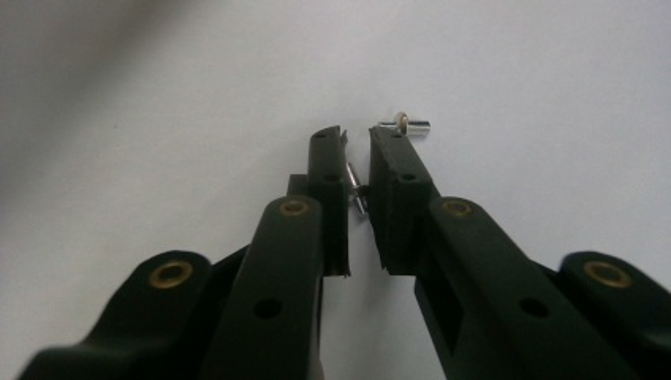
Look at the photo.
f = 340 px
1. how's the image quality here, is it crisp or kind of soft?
soft and a bit grainy
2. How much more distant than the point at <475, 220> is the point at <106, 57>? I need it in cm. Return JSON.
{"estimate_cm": 3.6}
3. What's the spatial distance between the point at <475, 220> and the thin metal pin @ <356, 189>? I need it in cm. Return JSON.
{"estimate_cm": 3.7}
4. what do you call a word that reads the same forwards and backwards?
a word like that is called a palindrome.
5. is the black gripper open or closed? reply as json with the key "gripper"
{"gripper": "open"}
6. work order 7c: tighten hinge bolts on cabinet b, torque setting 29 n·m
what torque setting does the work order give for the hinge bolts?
the work order gives a torque setting of 29 n·m.
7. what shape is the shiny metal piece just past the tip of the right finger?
a small cylinder with a collar
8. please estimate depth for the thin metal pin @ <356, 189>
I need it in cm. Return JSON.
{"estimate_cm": 10.2}
